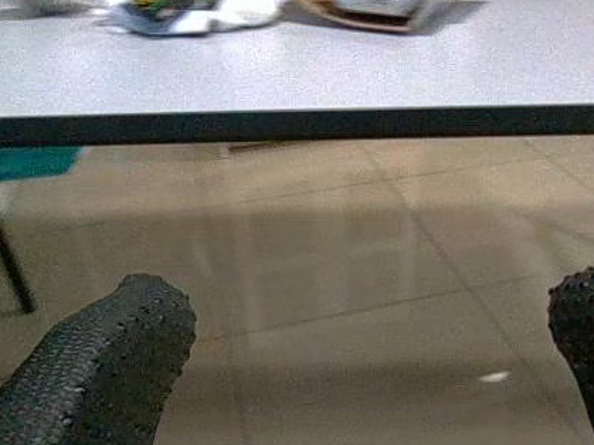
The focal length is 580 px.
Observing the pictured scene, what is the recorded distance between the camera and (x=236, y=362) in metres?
1.089

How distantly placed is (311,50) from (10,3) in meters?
0.376

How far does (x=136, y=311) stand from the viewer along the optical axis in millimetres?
82

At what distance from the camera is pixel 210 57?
42.8cm

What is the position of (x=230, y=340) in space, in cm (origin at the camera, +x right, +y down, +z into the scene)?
(-13.0, 23.6, 113.7)

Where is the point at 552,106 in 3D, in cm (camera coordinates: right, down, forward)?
(15.0, -6.8, 33.2)

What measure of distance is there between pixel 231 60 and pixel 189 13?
0.297ft

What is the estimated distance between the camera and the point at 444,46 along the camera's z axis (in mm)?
430

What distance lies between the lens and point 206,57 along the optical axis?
42.8cm

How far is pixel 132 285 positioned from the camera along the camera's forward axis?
89 mm

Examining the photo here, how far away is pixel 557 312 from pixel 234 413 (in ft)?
3.148

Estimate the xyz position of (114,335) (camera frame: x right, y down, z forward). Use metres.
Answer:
(-0.024, 0.015, 0.075)

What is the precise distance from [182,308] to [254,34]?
413 mm

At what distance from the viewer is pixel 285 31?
47.9 cm

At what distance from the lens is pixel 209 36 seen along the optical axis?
0.476 metres

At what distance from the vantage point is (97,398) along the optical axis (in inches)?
2.70

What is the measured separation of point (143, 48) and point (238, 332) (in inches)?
30.99
